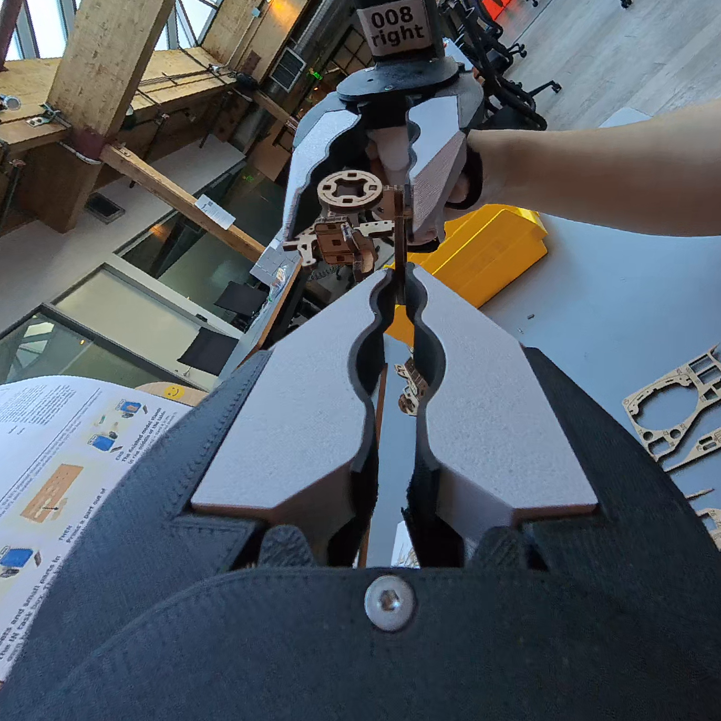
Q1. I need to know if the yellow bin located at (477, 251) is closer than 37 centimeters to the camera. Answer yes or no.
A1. no

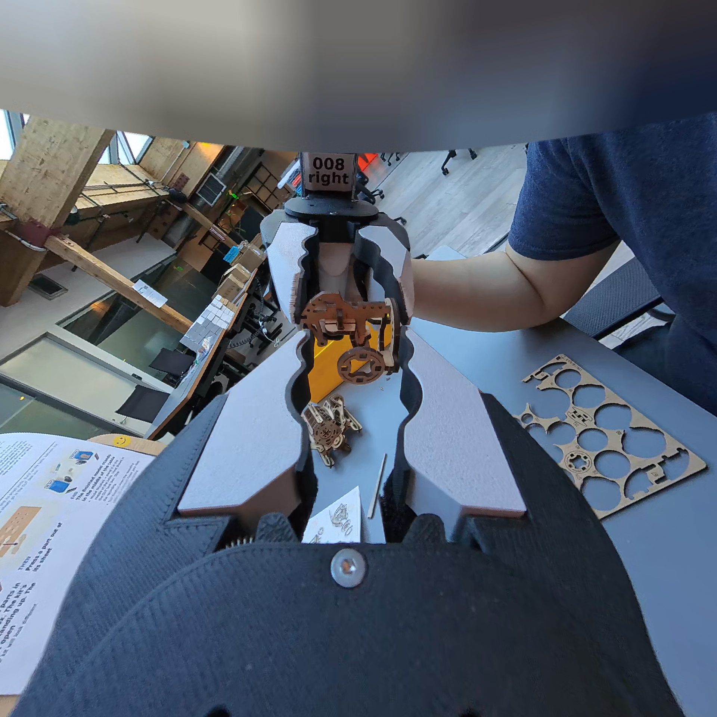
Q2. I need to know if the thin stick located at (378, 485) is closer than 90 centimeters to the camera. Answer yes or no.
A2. yes

